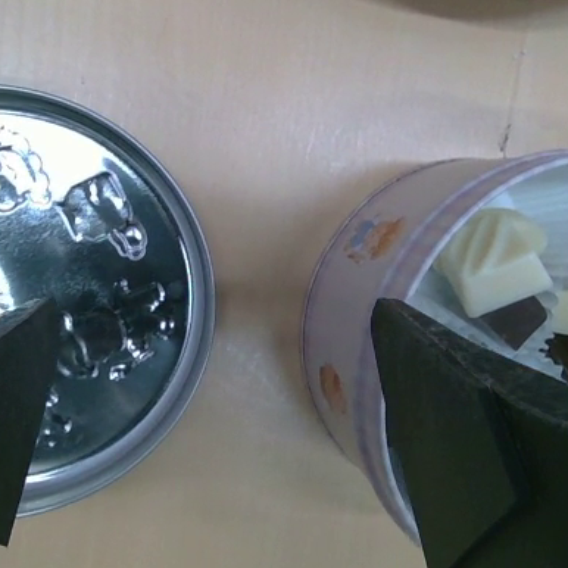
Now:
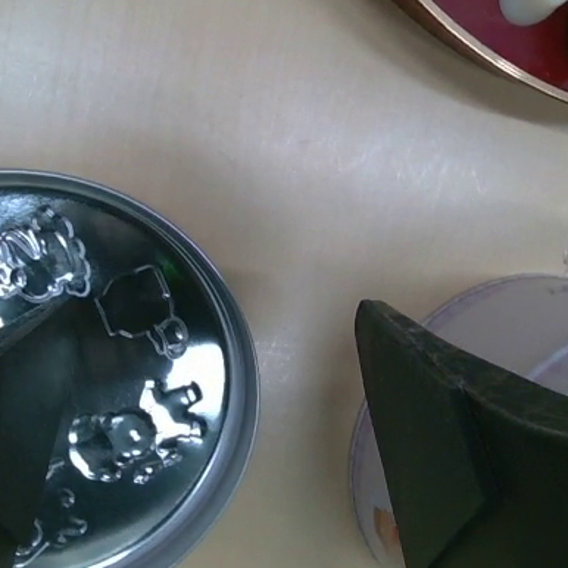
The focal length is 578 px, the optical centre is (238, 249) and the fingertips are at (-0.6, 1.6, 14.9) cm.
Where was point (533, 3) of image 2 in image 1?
out of view
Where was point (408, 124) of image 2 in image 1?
[329, 28]
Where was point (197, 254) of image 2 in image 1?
[150, 162]
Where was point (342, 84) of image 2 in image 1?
out of view
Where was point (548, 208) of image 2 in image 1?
[476, 98]
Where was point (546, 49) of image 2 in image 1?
out of view
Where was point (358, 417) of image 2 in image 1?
[306, 293]
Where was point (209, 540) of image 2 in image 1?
[175, 432]
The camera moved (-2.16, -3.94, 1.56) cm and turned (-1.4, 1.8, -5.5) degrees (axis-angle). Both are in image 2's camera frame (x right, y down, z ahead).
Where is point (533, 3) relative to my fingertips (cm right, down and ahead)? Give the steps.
Match in image 1: out of view, so can't triangulate
Estimated depth ≈ 17.6 cm
Right of the camera ≈ 9.1 cm
Down from the camera ≈ -7.6 cm
From the fingertips = (right, down, depth) − fingertips = (9.1, -7.6, 17.6) − (-0.6, 1.6, 14.9) = (9.7, -9.2, 2.7) cm
Is that point where the fingertips would close? no
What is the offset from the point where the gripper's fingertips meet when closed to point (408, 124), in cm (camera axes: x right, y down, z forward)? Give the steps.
Match in image 1: (329, 28)
Lens distortion: small
Corrected for the turn = (329, 28) rotated by (1.4, -1.8, 5.5) degrees = (333, 22)
Shift in y = 22 − 124 = -102 px
Pixels from centre = 22 − 249 = -227 px
Depth = (focal length × move down − pixels from centre × move ahead) ÷ shift = (578 × (-3.94) − (-227) × 1.56) ÷ (-102) = (-2277.32 − (-354.12)) ÷ (-102) = -1923.2 ÷ (-102) = 18.9 cm
Right of the camera = (x − centre x) × depth ÷ focal length = (408 − 238) × 18.9 ÷ 578 = 5.6 cm
Down from the camera = (y − centre y) × depth ÷ focal length = (124 − 249) × 18.9 ÷ 578 = -4.1 cm
From the fingertips = (right, down, depth) − fingertips = (5.6, -4.1, 18.9) − (-0.6, 1.6, 14.9) = (6.2, -5.7, 4.0) cm
Is that point where the fingertips would close? no
